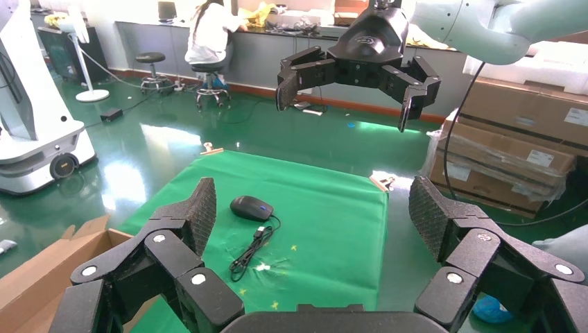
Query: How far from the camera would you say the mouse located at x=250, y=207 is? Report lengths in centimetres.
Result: The depth is 74.4 centimetres.
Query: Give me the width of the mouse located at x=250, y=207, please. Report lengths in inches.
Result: Somewhere near 2.2 inches.
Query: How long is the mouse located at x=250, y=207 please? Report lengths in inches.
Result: About 4.2 inches, I think.
